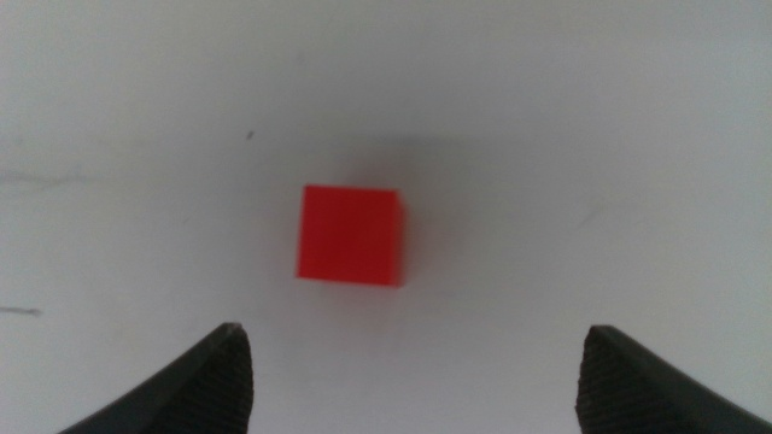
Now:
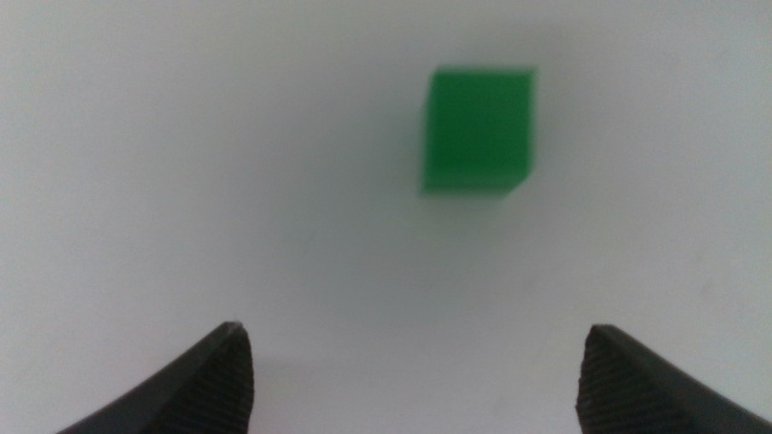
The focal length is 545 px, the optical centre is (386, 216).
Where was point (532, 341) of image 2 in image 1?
out of view
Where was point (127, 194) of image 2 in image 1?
out of view
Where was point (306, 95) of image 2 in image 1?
out of view
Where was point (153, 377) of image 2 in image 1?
on the gripper
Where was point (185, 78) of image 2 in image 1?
out of view
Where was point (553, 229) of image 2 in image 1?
out of view
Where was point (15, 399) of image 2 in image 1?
out of view
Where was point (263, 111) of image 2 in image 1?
out of view
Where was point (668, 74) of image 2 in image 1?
out of view
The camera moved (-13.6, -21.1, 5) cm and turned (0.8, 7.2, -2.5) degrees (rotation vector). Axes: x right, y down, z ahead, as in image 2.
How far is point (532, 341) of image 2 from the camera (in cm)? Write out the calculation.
Match in image 1: out of view, so can't triangulate
Depth ≈ 29.1 cm
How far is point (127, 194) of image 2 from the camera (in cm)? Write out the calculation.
Match in image 1: out of view, so can't triangulate
Depth ≈ 30.0 cm
